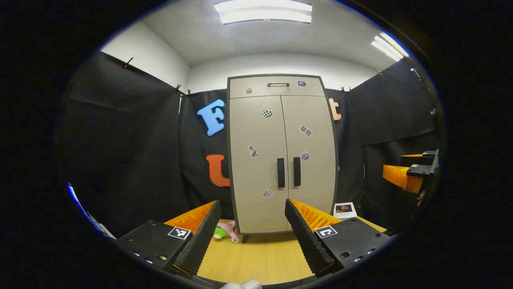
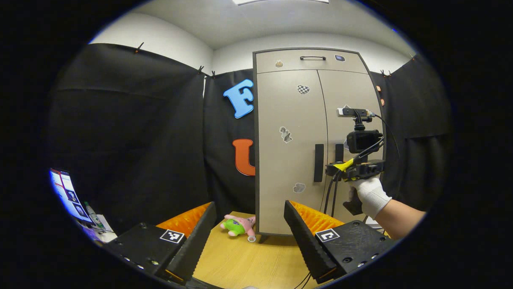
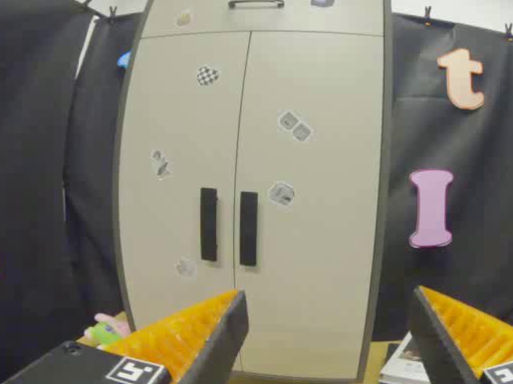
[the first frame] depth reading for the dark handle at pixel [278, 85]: 60.9 centimeters
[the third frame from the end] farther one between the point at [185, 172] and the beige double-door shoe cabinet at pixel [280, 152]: The point at [185, 172]
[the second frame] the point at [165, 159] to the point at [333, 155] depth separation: 34.8 centimeters
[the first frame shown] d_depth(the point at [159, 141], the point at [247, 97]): 22.8 centimeters
